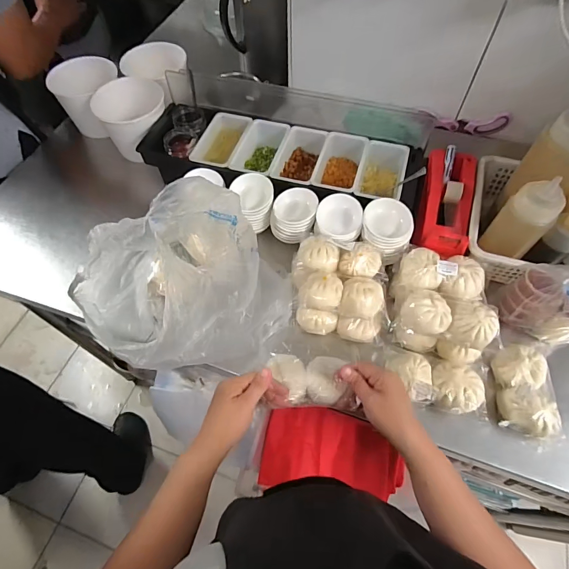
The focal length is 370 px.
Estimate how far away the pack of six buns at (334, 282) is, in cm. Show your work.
Edges: (358, 242), (357, 342)
Actual span ≈ 14.9 cm
Span in pixels = √((358 - 357)² + (342 - 242)²) = 100 px
Distance from the camera = focal length · actual span / span in pixels = 370 · 14.9 / 100 = 55.1 cm
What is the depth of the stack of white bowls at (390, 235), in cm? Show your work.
Edges: (387, 198), (387, 265)
Actual span ≈ 10.4 cm
Span in pixels = 265 - 198 = 67 px
Distance from the camera = focal length · actual span / span in pixels = 370 · 10.4 / 67 = 57.4 cm
